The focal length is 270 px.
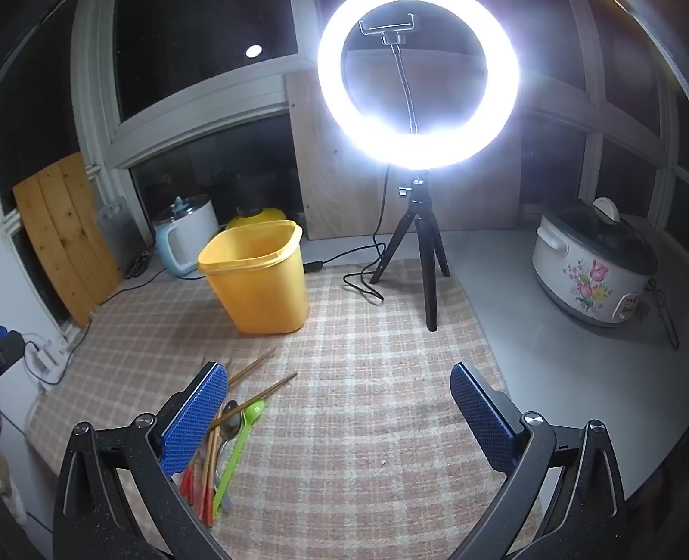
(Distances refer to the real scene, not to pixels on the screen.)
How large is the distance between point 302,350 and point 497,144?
1.975ft

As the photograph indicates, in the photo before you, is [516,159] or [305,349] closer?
[305,349]

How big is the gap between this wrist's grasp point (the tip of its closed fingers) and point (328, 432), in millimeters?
184

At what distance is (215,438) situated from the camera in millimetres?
249

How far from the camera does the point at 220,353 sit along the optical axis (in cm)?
37.2

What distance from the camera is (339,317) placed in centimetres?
40.8

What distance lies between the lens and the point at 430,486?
0.640ft

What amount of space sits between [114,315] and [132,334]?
15.1 cm

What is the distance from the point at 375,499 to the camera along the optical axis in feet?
0.637

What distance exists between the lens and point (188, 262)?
56.7 centimetres

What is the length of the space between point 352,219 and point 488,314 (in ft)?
1.204

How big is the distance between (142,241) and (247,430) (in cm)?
79.5

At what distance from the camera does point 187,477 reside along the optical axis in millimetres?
206

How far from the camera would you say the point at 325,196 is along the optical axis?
0.574m

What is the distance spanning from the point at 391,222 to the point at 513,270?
29.6cm

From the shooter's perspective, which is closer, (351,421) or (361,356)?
(351,421)

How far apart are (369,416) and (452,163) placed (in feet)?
0.983

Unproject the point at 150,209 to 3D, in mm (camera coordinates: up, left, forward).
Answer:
(261, 644, 703)

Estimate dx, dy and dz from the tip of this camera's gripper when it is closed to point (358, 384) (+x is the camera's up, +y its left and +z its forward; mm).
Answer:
(-83, -22, 181)

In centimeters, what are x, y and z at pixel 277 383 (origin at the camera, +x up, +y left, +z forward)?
(-12.4, 8.0, 31.6)

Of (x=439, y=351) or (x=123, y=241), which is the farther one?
(x=123, y=241)

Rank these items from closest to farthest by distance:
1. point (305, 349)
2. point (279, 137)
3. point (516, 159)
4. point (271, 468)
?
point (271, 468) < point (305, 349) < point (516, 159) < point (279, 137)

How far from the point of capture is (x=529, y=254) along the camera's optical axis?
481 millimetres

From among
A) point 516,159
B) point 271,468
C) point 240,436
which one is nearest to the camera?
point 271,468

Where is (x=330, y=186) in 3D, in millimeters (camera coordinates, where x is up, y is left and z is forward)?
(221, 23, 561)

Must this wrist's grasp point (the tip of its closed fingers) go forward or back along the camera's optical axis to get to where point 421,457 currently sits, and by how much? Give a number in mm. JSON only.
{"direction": "forward", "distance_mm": 94}

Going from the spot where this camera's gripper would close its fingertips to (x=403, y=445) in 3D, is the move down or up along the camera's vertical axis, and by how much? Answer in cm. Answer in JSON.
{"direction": "down", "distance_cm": 13.1}
